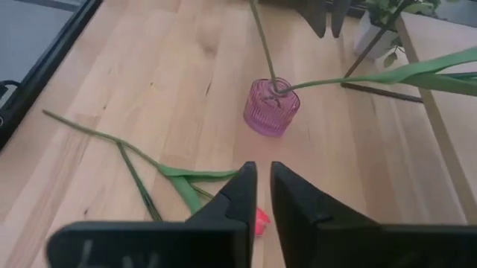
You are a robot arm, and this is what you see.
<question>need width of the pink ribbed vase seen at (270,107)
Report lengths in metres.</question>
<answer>Approximately 0.065 metres</answer>
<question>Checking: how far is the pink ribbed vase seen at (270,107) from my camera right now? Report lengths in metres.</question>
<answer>Approximately 0.310 metres</answer>
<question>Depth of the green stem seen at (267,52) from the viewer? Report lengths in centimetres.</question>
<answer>Approximately 44.2 centimetres</answer>
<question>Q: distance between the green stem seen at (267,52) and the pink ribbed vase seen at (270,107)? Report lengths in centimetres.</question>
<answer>Approximately 17.5 centimetres</answer>
